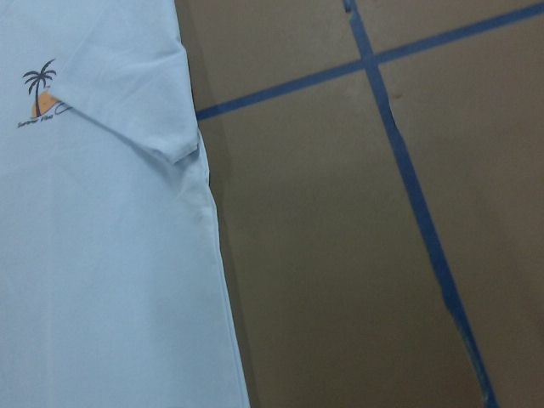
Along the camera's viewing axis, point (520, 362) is 231 millimetres out.
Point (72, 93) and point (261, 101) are 190 millimetres apart.
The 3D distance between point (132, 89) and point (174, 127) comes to 64 millimetres.
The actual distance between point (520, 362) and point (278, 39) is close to 294 millimetres.
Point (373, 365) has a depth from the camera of 249 millimetres.
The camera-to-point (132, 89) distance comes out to 359 millimetres.
